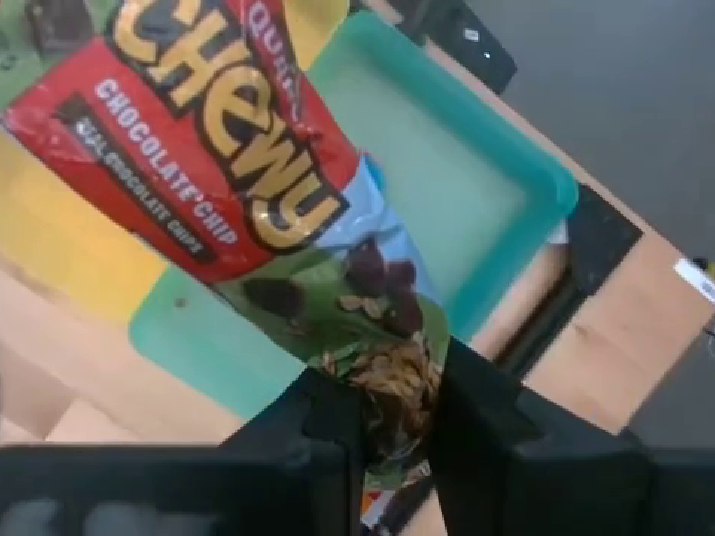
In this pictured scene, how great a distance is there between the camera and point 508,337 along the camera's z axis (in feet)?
1.27

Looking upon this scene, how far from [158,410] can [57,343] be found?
91 mm

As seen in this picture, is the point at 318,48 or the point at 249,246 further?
the point at 318,48

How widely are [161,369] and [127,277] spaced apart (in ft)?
0.25

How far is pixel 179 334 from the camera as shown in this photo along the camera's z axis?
36.0cm

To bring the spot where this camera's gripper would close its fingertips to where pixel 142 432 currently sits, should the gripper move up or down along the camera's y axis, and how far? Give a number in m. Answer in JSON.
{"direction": "down", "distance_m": 0.110}

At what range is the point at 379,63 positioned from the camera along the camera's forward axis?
0.33 meters

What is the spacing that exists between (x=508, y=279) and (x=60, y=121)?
1.076 feet

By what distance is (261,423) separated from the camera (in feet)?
0.20

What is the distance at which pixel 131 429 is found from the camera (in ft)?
1.20

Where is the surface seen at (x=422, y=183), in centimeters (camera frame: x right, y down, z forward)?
(4.8, -6.3, 36.2)

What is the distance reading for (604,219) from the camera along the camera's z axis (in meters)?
0.38

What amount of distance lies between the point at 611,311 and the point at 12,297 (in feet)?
1.51

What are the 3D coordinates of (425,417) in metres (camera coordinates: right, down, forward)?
(0.011, 0.025, 0.082)

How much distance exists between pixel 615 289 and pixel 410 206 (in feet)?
0.59

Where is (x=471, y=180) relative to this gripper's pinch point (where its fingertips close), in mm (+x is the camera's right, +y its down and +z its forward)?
(80, -83, 256)

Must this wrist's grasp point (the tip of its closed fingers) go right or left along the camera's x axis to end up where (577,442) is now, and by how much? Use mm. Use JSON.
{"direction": "right", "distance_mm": 21}

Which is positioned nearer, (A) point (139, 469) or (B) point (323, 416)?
(A) point (139, 469)

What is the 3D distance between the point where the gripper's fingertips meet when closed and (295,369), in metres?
0.27

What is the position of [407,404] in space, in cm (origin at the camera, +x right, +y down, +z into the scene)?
(0.8, 2.2, 7.9)

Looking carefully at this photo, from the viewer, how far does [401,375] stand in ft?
0.25

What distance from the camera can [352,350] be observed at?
0.08 meters

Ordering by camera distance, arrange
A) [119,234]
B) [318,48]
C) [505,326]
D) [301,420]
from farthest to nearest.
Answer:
[505,326] → [119,234] → [318,48] → [301,420]

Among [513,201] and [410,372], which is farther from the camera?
[513,201]

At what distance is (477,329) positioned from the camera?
35.4cm

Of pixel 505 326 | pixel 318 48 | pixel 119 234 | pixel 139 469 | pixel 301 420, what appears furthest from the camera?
pixel 505 326

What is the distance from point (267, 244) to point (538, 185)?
1.022ft
